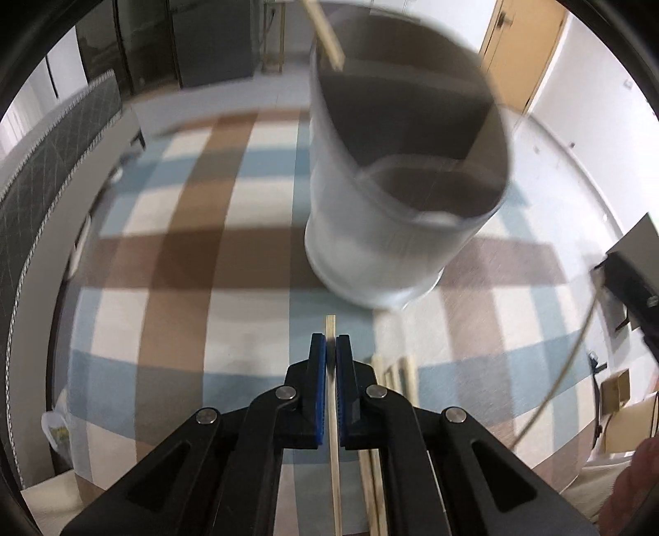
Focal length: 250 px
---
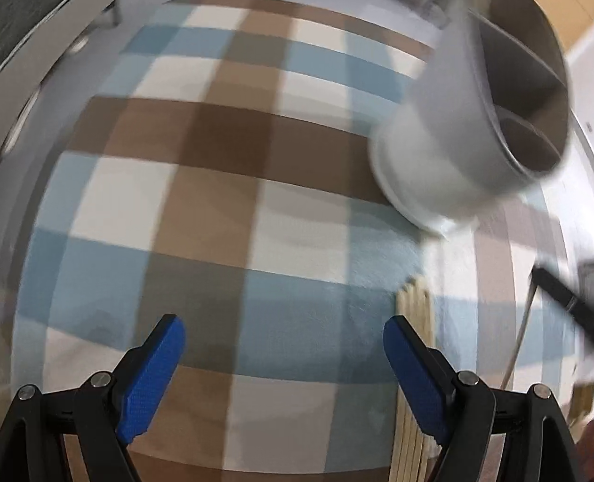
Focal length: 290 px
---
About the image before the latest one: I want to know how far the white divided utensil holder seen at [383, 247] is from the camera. around 12.9 cm
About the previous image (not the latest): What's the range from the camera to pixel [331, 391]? around 12.9 cm
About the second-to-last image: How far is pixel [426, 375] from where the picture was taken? around 18.4 cm
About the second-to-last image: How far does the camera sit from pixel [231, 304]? around 19.5 cm
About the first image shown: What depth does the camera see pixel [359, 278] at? around 16.2 cm
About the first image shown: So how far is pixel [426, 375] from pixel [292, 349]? around 10.9 cm
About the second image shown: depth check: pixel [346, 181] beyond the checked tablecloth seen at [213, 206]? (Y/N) Y
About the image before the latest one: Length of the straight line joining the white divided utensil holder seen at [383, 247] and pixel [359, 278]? around 3.8 cm
